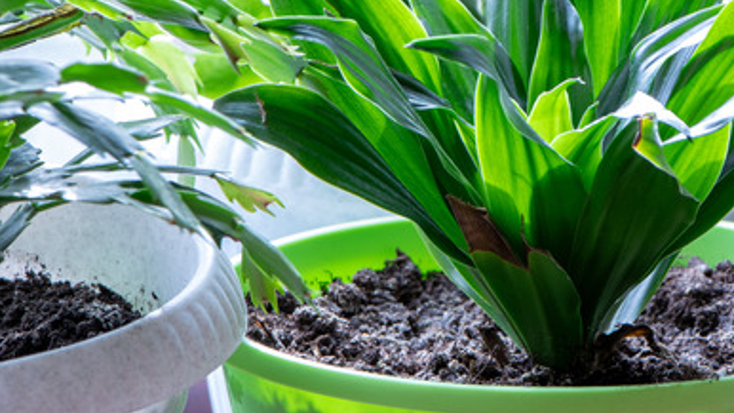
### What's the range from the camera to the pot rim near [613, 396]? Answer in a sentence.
From the viewpoint of this photo, the pot rim near [613, 396] is 24.4in away.

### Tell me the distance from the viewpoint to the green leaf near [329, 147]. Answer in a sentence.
Looking through the camera, the green leaf near [329, 147] is about 26.3in away.

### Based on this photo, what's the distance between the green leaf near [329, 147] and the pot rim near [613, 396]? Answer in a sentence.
Going straight from the green leaf near [329, 147] to the pot rim near [613, 396] covers 4.9in.

